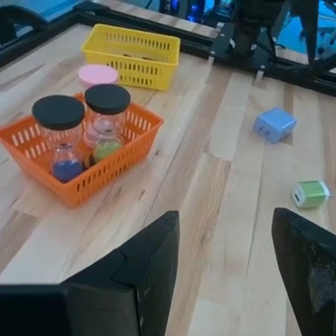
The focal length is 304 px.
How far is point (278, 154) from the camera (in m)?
0.462
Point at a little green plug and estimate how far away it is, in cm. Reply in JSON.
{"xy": [311, 192], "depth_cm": 37.5}
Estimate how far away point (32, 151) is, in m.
0.349
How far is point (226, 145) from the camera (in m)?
0.452
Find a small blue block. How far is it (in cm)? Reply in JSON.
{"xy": [274, 123], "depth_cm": 47.0}
